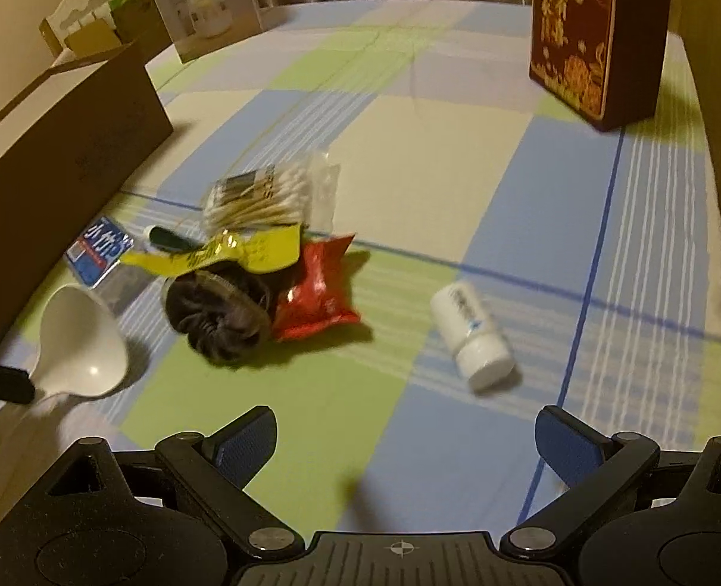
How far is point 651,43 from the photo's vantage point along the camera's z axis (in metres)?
0.239

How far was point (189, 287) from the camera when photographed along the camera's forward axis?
0.230 metres

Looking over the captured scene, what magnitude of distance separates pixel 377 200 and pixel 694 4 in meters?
0.487

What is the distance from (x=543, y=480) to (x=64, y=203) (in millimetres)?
440

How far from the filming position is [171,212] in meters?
0.354

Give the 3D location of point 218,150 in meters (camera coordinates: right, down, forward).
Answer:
(-0.137, -0.134, 0.394)

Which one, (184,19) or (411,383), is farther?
(184,19)

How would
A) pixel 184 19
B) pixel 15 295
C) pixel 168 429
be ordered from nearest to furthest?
pixel 168 429 < pixel 15 295 < pixel 184 19

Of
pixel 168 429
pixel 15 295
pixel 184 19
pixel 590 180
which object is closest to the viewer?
pixel 168 429

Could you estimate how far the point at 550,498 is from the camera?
0.556ft

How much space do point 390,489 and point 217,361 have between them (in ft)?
0.412

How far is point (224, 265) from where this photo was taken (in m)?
0.230

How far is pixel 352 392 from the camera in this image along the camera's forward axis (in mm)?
223

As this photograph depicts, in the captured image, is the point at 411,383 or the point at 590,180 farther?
the point at 590,180

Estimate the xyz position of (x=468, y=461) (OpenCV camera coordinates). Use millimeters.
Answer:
(48, 77, 189)

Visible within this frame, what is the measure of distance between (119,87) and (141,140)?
6.5cm

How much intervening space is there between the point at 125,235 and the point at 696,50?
2.233 feet

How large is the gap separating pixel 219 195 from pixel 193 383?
0.135 m

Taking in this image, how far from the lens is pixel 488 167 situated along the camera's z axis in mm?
302

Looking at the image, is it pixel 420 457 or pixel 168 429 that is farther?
pixel 168 429

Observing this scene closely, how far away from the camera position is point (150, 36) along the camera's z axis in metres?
1.094

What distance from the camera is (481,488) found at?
180 millimetres

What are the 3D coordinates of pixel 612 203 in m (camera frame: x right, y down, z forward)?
(0.166, -0.061, 0.258)
